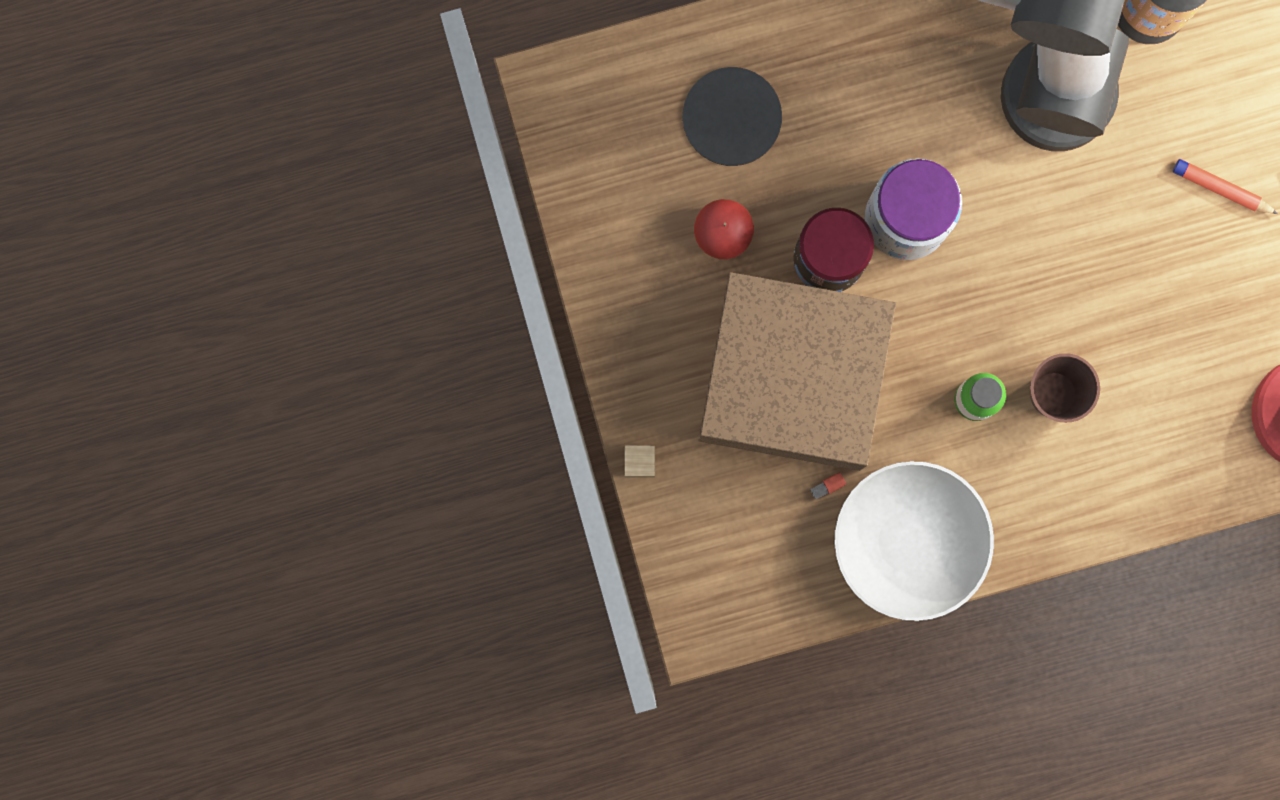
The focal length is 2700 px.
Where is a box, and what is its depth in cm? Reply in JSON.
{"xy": [797, 372], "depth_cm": 267.2}
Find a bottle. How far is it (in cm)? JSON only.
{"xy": [980, 397], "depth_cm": 267.8}
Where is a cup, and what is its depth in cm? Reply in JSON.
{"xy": [1065, 388], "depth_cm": 276.5}
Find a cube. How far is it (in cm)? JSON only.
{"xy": [639, 461], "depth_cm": 273.3}
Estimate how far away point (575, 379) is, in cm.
338.9
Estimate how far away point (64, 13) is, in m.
3.425
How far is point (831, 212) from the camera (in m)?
2.672
